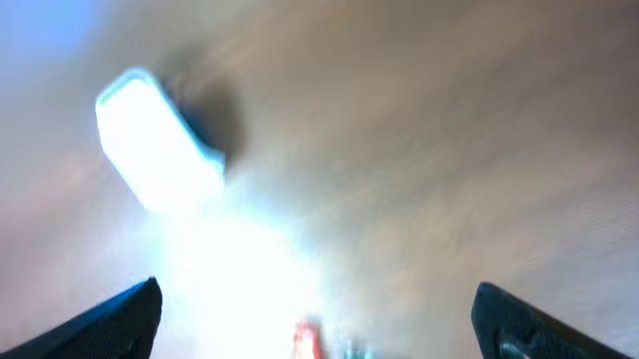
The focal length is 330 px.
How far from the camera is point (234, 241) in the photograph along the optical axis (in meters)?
0.404

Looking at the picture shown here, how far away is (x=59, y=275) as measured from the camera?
500mm

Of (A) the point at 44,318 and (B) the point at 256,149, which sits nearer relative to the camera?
(B) the point at 256,149

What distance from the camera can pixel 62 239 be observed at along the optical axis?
49.9cm

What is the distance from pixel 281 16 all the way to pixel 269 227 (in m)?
0.257

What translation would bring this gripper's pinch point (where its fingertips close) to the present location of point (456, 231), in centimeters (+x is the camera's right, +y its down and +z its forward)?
(14.1, 1.9, 23.0)

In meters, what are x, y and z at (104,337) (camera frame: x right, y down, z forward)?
(-0.047, 0.035, 0.070)

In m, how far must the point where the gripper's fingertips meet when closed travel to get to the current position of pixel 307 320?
0.305

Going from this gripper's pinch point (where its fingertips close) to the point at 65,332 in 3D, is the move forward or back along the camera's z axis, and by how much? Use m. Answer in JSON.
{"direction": "back", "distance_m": 0.032}

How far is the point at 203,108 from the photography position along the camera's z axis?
0.423 metres

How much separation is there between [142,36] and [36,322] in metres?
0.479

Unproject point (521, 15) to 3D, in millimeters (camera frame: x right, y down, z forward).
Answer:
(200, -159, 312)

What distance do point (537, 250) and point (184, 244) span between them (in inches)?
15.90

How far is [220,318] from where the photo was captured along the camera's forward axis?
40.7 cm

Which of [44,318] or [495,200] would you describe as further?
[44,318]

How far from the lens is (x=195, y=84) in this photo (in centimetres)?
42.8

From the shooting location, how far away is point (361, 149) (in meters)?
0.357

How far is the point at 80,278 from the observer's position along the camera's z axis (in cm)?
48.5

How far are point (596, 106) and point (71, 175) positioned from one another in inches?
26.34

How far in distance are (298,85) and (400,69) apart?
118mm

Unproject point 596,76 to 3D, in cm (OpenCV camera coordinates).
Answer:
(25.5, -9.3, 29.2)

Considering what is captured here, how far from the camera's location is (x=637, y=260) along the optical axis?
0.279 m

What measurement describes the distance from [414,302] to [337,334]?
93mm

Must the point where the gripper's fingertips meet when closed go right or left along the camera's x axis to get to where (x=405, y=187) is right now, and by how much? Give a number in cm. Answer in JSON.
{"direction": "right", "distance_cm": 9.4}

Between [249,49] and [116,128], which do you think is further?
[249,49]

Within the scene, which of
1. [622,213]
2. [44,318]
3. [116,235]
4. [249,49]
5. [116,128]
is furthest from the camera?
[44,318]

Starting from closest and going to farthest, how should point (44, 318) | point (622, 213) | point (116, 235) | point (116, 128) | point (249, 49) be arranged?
point (622, 213) < point (116, 128) < point (249, 49) < point (116, 235) < point (44, 318)
